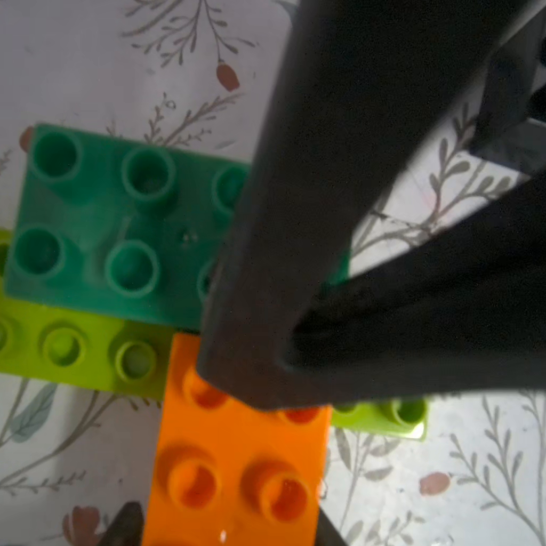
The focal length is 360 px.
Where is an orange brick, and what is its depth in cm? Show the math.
Pixel: (238, 498)
Endpoints: (151, 486), (319, 510)
Span in pixels = sqrt((319 - 151)**2 + (510 - 486)**2) = 170 px
Real span ~ 3.4 cm
Depth = focal length * real span / span in pixels = 360 * 3.4 / 170 = 7.2 cm
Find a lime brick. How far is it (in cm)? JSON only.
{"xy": [26, 338], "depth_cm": 8.4}
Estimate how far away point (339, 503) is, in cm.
9.9
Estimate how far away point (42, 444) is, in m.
0.095
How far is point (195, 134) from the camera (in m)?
0.099
